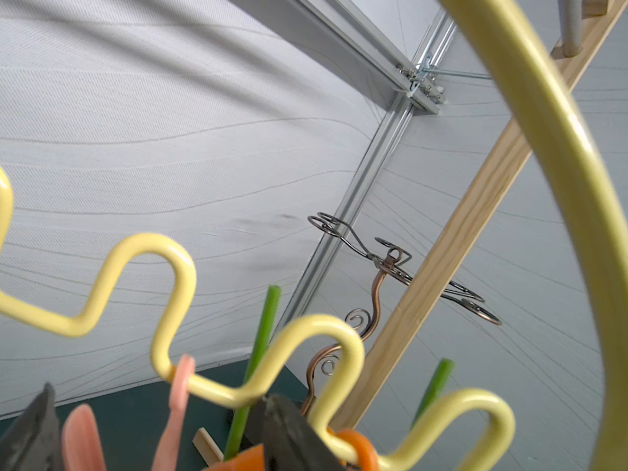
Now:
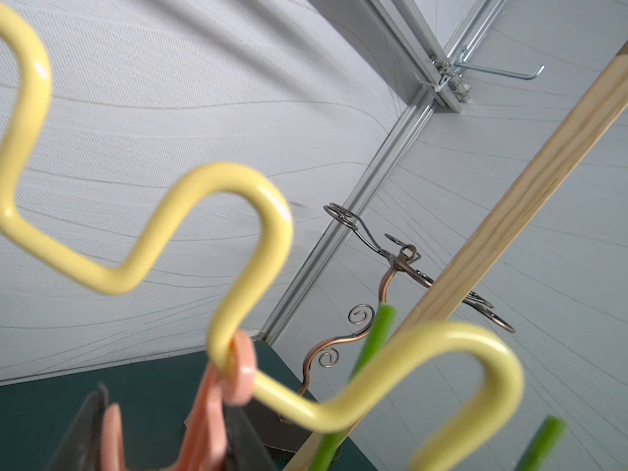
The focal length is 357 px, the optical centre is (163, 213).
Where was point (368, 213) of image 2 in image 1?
[360, 218]
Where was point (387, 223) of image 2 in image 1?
[379, 226]
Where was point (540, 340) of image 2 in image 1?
[539, 329]
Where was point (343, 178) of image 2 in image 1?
[332, 187]
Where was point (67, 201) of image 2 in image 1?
[60, 235]
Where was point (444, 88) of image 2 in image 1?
[416, 93]
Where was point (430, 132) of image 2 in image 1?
[411, 134]
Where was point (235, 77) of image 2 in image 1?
[209, 105]
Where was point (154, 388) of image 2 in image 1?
[161, 408]
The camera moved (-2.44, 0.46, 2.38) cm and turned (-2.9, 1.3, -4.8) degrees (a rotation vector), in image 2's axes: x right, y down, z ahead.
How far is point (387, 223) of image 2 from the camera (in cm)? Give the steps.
Same point in image 1: (379, 226)
Lens distortion: small
Without the rotation = (379, 226) rotated by (2.9, -1.3, 4.8) degrees = (367, 225)
Shift in x = 367 - 387 = -20 px
Pixels from centre = 367 - 163 = 204 px
Depth = (focal length * move right - pixels from centre * move ahead) / shift = (357 * (-2.44) - 204 * 2.38) / (-20) = (-871.08 - 485.52) / (-20) = -1356.6 / (-20) = 67.8 cm
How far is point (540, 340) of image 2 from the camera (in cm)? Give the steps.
Same point in image 1: (539, 329)
Lens distortion: small, but non-square pixels can throw off triangulation
Estimated depth ~ 51.6 cm
